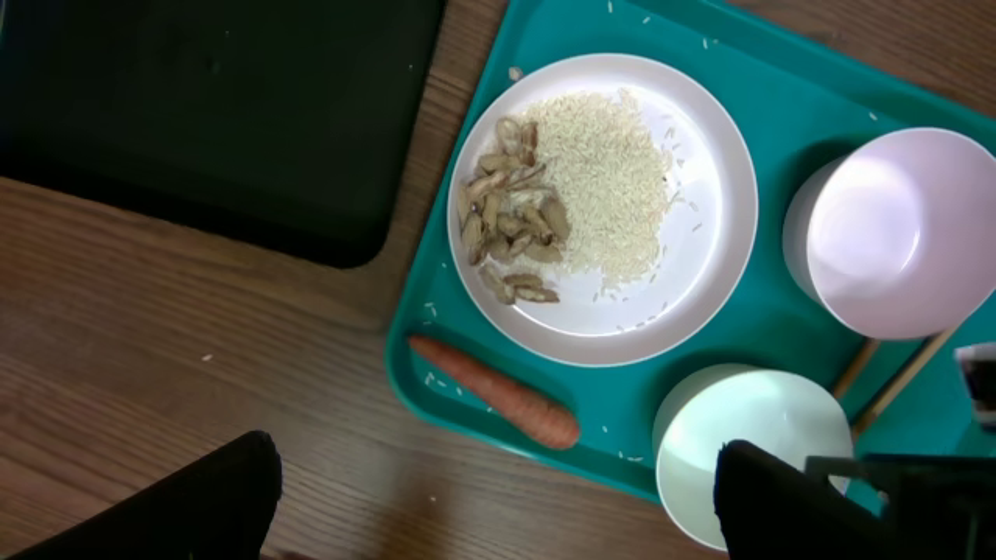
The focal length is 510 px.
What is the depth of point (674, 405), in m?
0.319
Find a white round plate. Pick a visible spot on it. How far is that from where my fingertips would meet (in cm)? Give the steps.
Where the fingertips would meet: at (494, 460), depth ≈ 9.5 cm
White round plate: at (613, 332), depth ≈ 33.2 cm
Ahead = object depth - fingertip depth = 33.2 - 9.5 = 23.7 cm
Right of the fingertips ≈ 7.6 cm
Down from the fingertips ≈ 0.0 cm
Total distance = √(ahead² + right² + down²) = √(23.7² + 7.6² + 0.0²) = 24.9 cm
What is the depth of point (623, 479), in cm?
34.2
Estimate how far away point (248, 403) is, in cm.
33.9
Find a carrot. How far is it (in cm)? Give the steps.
Pixel: (537, 414)
Opposite edges: (411, 347), (578, 440)
Size in pixels = √((578 - 411)² + (440 - 347)²) = 191 px
Actual size ≈ 12.3 cm
Distance = focal length · actual size / size in pixels = 510 · 12.3 / 191 = 32.8 cm
